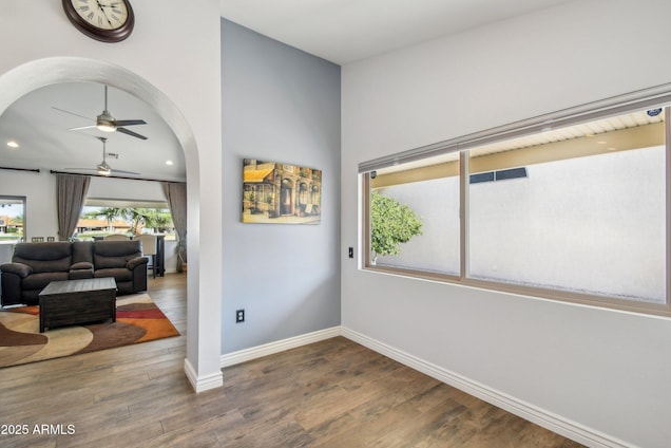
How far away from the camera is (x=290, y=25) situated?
8.76 ft

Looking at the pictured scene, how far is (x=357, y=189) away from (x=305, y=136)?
81cm

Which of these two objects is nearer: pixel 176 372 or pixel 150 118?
pixel 176 372

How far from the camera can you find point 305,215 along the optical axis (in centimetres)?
317

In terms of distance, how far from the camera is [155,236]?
7.64m

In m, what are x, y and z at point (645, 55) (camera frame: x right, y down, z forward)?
(1.67, -0.91, 1.57)

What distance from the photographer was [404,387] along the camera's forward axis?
2353 mm

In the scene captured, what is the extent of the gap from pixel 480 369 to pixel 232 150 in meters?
2.77

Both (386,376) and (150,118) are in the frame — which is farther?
(150,118)

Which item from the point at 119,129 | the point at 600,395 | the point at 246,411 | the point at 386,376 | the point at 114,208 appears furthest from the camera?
the point at 114,208

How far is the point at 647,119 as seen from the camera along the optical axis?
5.54 ft

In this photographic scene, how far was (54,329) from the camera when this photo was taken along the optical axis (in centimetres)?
363

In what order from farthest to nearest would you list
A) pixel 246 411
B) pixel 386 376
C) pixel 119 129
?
pixel 119 129 > pixel 386 376 > pixel 246 411

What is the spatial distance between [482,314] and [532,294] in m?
0.37

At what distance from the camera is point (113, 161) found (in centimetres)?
672

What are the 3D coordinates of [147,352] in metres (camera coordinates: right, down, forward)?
(-1.93, 1.31, 3.00)

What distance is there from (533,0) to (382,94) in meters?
1.38

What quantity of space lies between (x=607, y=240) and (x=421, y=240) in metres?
1.34

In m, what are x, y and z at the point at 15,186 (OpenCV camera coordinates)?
(-6.77, -0.79, 6.21)

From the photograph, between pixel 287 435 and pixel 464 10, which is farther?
pixel 464 10

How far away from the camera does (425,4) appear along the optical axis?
2178mm

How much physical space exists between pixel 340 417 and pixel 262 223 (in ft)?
5.80

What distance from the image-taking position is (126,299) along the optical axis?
5144 mm
